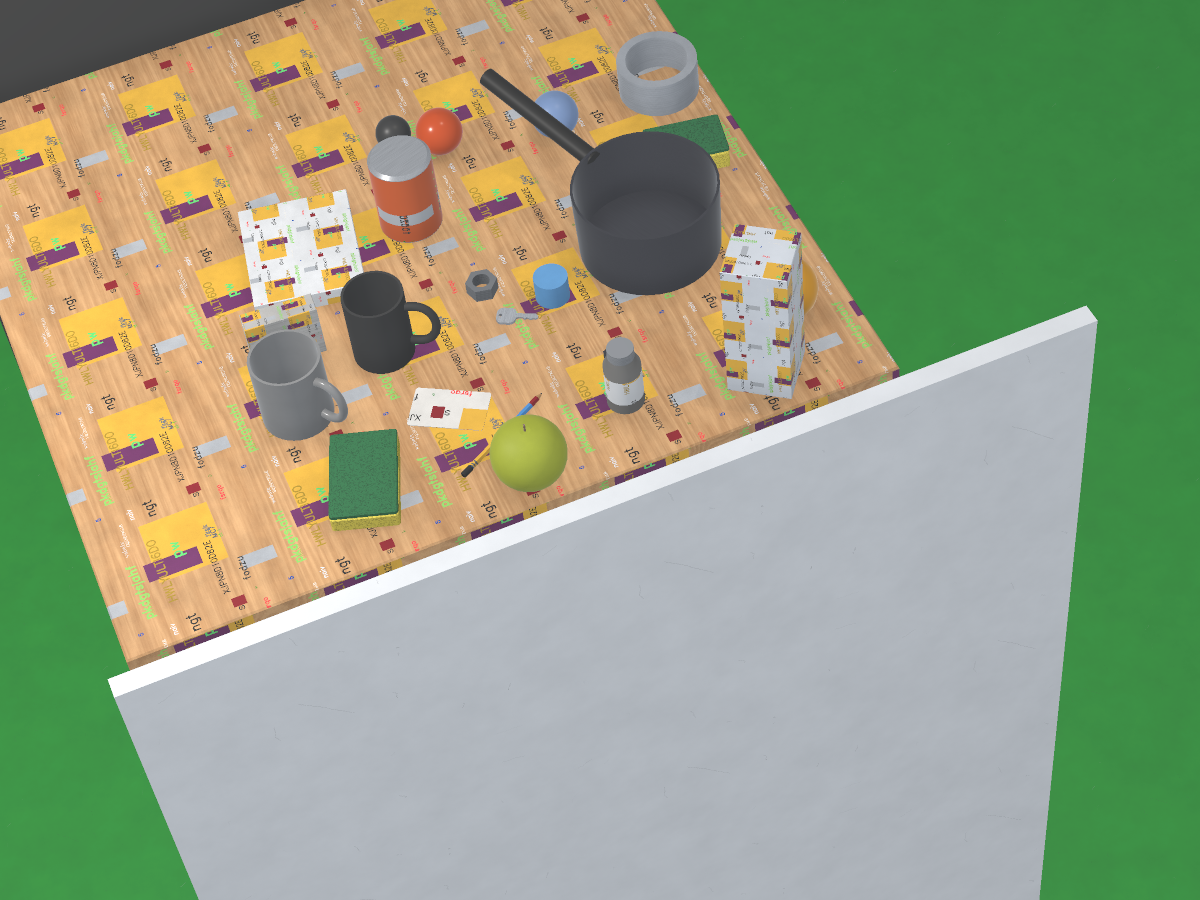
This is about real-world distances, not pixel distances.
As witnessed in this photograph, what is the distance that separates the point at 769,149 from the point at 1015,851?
159.0 centimetres

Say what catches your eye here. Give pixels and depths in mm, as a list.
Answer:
- pot (635, 202): 3034 mm
- mug (293, 385): 2786 mm

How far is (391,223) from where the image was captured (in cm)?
300.4

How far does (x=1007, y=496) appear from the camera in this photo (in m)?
2.442

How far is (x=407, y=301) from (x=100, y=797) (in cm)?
100.4

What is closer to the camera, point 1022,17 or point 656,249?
point 656,249

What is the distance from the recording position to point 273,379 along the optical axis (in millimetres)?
2879

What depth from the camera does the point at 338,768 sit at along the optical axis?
233.1 cm

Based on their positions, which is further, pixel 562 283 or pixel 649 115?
pixel 649 115

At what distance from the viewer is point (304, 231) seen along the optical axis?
3.022 meters

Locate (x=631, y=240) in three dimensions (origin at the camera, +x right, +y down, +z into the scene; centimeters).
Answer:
(3.5, -23.2, 287.4)

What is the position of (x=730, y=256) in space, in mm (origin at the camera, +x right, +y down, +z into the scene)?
(137, -203, 2713)

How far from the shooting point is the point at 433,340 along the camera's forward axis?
289.7cm

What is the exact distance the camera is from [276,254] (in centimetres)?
300.3

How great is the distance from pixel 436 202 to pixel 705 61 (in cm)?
147.9

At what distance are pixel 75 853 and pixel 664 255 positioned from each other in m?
1.264

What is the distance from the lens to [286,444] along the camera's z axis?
112.36 inches

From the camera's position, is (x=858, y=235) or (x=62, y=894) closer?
(x=62, y=894)
